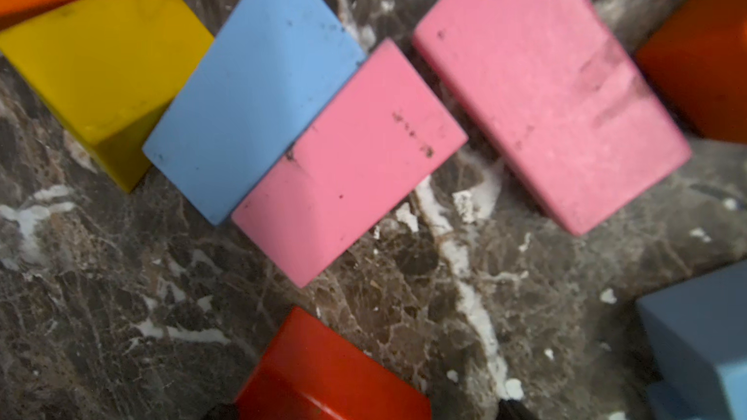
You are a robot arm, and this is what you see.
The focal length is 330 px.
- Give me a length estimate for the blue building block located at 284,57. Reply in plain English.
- Maybe 59 millimeters.
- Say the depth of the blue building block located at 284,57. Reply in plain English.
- The depth is 76 millimeters.
